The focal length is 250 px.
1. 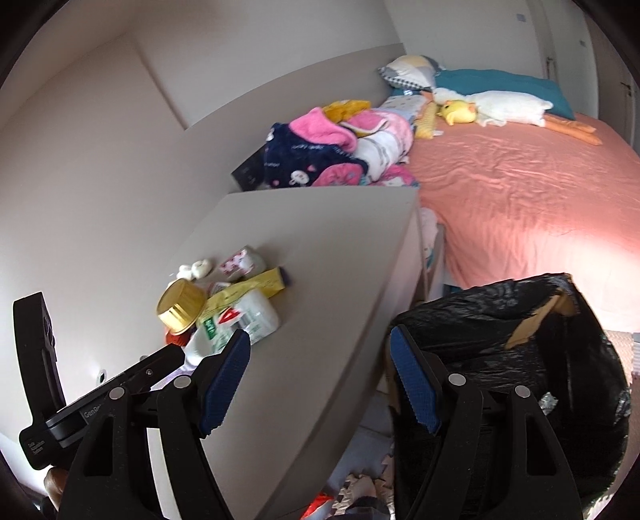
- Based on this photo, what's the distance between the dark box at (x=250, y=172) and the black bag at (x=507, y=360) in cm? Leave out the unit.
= 79
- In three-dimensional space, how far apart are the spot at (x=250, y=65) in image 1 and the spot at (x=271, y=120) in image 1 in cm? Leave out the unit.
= 21
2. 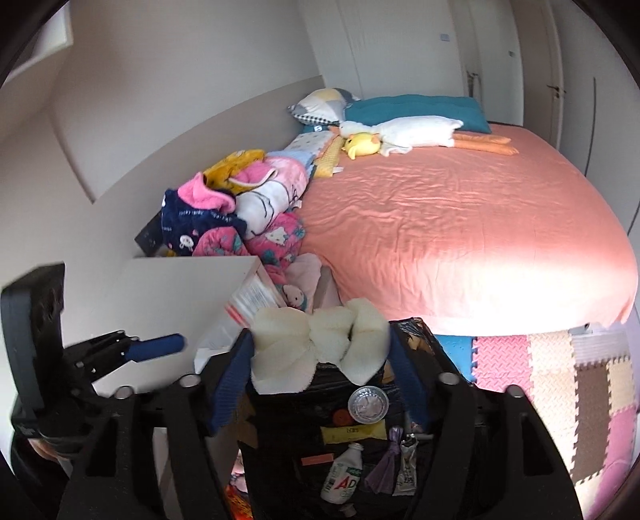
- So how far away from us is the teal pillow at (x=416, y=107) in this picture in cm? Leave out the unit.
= 128
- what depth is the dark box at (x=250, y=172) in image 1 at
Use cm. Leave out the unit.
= 65
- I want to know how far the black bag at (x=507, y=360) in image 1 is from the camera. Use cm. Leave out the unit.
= 36
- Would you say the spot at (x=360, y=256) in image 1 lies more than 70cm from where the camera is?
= no
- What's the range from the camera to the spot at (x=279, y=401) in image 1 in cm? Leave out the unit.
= 22
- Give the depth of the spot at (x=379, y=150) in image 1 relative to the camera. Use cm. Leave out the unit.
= 68
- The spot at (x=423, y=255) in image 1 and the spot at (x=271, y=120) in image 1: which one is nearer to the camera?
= spot at (x=423, y=255) in image 1
